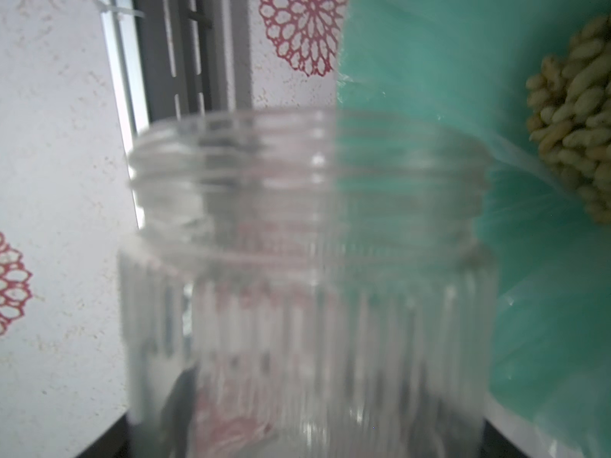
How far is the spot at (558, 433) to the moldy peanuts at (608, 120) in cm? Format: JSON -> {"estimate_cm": 21.5}
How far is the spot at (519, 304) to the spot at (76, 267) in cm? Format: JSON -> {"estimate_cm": 47.0}
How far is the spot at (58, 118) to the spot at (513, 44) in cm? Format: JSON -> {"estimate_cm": 44.6}
